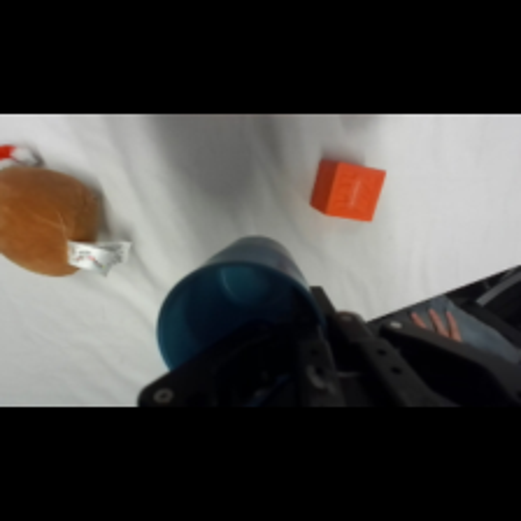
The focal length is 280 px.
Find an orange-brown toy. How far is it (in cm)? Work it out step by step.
Pixel: (43, 210)
Endpoints: (48, 170), (48, 273)
Size in the image = 273 - 170 = 103 px
Physical size ≈ 9.6 cm
Depth = focal length · physical size / size in the image = 280 · 9.6 / 103 = 26.1 cm
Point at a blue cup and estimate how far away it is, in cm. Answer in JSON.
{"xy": [257, 280], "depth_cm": 19.3}
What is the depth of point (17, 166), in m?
0.263
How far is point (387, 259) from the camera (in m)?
0.389
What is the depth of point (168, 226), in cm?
33.7
